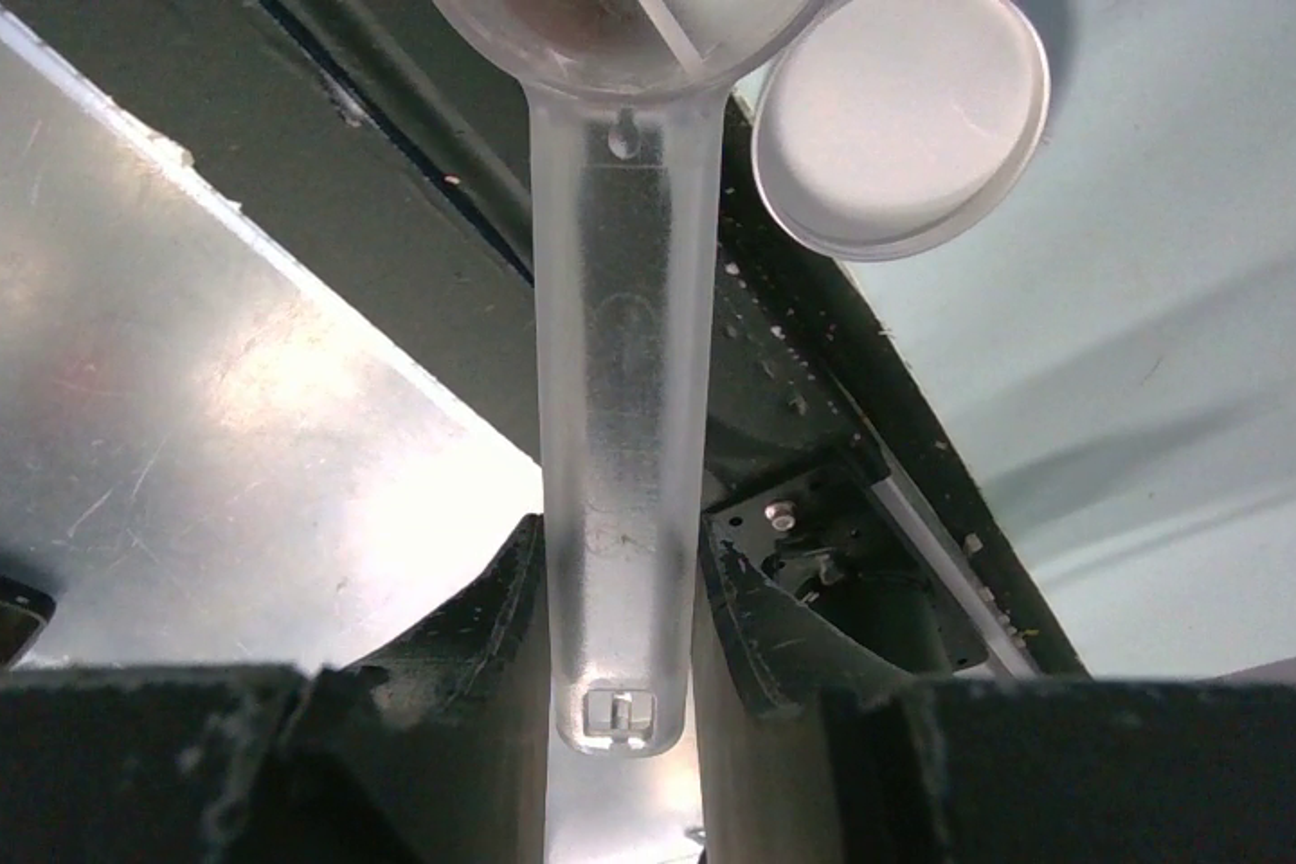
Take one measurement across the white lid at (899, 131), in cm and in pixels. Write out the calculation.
Actual size: about 8.6 cm
Endpoints: (755, 131), (1043, 131)
Size in the image = 1043 - 755 = 288 px
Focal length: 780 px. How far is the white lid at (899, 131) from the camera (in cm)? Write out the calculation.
Depth = focal length * actual size / size in the image = 780 * 8.6 / 288 = 23.3 cm
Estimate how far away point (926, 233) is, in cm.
25.6
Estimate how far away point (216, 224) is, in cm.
25.7
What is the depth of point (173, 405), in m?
0.31
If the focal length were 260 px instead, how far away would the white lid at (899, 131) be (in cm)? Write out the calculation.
Depth = focal length * actual size / size in the image = 260 * 8.6 / 288 = 7.8 cm
